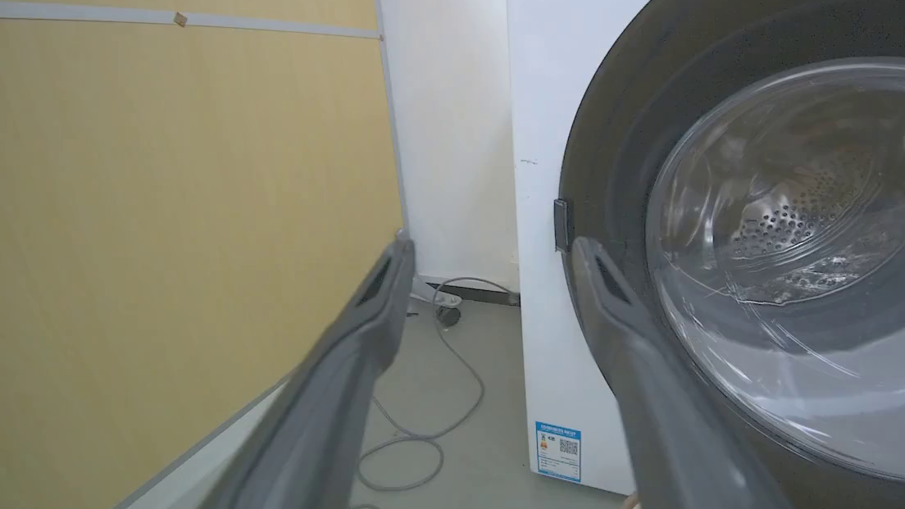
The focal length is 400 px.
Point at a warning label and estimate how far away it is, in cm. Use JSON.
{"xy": [557, 439], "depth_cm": 60.4}
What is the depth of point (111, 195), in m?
0.544
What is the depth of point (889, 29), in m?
0.301
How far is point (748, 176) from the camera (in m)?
0.432
